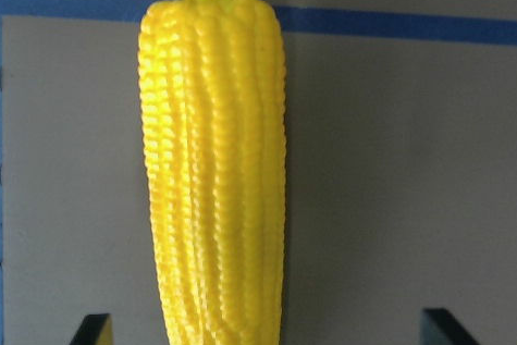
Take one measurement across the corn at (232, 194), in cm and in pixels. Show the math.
Actual span ≈ 4.8 cm
Opposite edges: (150, 196), (285, 194)
Span in the image = sqrt((285 - 150)^2 + (196 - 194)^2) = 135 px
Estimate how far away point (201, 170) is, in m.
0.165
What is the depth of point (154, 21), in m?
0.167
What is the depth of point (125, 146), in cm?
20.7
